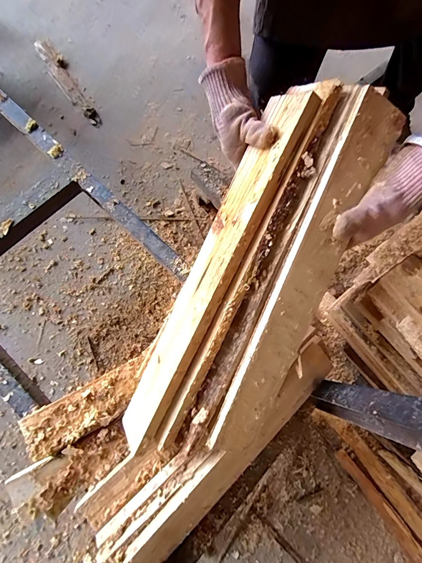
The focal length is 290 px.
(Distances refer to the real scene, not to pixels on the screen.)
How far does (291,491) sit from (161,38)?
58.66 inches

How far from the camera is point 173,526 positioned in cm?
45.0

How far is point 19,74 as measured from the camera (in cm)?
98.6

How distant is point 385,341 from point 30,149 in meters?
1.100

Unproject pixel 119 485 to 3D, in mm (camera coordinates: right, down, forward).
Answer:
(-150, 333, 473)

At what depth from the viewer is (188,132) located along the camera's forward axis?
0.950 metres

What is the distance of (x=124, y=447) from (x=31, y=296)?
51.8cm

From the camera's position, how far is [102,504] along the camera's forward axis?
0.468 meters

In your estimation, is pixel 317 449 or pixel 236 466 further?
pixel 317 449

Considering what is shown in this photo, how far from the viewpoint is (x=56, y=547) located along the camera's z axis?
0.649 meters

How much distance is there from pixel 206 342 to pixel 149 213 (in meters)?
0.572

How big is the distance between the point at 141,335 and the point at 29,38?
3.706 feet

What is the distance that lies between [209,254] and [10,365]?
0.493 m

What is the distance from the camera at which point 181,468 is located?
469 millimetres

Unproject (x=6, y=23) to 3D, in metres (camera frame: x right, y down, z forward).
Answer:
(-0.742, -0.936, 1.054)

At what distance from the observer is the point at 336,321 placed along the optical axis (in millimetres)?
598

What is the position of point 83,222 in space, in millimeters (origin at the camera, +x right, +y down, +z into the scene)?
(-375, -174, 851)

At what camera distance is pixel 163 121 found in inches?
37.72

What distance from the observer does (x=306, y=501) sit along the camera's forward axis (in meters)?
0.697

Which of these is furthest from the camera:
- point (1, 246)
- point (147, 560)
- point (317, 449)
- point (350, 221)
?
point (317, 449)

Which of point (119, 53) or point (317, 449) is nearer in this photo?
point (317, 449)

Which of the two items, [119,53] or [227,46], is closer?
[227,46]

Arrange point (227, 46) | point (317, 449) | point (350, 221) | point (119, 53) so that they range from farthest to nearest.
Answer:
point (119, 53) > point (317, 449) > point (227, 46) > point (350, 221)
